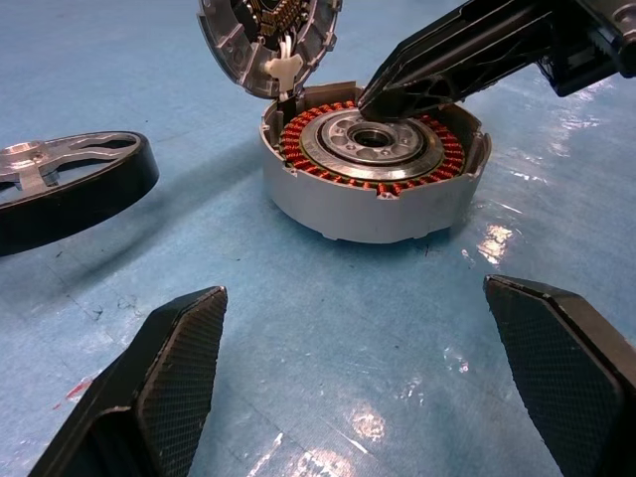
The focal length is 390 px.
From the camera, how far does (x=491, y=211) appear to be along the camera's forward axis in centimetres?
17.3

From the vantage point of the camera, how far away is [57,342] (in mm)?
111

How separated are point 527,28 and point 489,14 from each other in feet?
0.048

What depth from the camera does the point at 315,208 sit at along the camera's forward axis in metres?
0.136

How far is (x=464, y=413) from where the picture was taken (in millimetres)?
108

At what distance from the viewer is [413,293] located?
135mm

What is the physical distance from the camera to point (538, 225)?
6.65 inches

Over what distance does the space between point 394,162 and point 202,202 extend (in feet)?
0.266

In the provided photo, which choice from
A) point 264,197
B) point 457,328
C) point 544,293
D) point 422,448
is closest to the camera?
point 544,293

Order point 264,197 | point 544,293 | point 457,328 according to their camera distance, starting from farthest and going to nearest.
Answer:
point 264,197
point 457,328
point 544,293

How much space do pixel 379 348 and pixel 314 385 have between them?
2.3 centimetres

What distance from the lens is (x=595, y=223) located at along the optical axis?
0.568 feet

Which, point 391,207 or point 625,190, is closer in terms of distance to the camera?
point 391,207

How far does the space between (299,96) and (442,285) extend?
3.99 inches

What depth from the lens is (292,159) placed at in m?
0.146

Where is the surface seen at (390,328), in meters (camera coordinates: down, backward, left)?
(0.028, -0.125, -0.023)

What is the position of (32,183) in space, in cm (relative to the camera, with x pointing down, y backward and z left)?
(-1.7, -11.5, 8.5)

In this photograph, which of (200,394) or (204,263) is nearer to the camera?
(200,394)

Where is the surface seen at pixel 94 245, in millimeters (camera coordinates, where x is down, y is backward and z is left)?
(2, -141, 82)

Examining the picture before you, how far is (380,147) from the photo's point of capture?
0.159 metres

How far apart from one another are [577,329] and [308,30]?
153 mm

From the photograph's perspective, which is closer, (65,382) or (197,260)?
(65,382)

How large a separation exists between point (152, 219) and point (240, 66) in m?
0.068
